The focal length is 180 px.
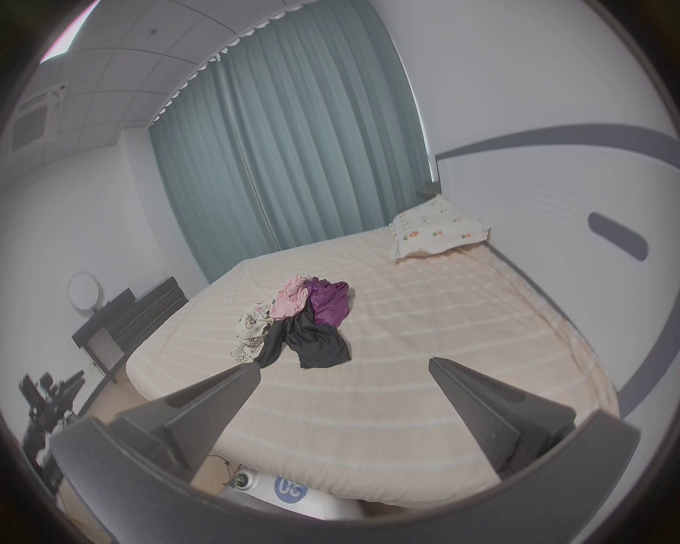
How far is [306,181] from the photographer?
1.649 m

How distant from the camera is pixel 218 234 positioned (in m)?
2.171

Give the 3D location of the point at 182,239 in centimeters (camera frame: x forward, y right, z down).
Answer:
(228.8, -243.2, -50.4)

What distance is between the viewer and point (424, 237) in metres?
0.776

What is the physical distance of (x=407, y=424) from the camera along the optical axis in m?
0.263

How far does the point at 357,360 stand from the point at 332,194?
61.69 inches

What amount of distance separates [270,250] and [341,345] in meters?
1.895

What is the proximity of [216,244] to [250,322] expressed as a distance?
227.6 centimetres

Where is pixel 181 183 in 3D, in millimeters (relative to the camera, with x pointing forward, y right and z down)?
(1889, -2191, -1224)

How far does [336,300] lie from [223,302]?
2.692 ft

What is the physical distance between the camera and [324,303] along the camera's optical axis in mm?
593

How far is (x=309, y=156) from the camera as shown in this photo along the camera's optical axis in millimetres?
1524

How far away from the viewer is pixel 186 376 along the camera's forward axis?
505 millimetres

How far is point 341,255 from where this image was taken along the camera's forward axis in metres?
1.109

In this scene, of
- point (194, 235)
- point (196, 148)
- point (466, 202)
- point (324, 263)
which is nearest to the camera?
point (466, 202)

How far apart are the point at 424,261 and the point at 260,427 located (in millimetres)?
804

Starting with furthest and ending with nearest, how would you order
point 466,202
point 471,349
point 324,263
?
1. point 324,263
2. point 466,202
3. point 471,349

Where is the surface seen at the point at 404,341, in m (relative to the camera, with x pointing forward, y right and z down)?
(0.437, 0.167, 0.175)

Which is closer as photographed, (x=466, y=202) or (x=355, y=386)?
(x=355, y=386)

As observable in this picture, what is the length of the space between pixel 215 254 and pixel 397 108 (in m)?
2.829

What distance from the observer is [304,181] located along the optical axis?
5.427 ft

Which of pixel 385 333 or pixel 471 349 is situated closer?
pixel 471 349

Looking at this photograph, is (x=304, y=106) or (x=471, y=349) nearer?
(x=471, y=349)
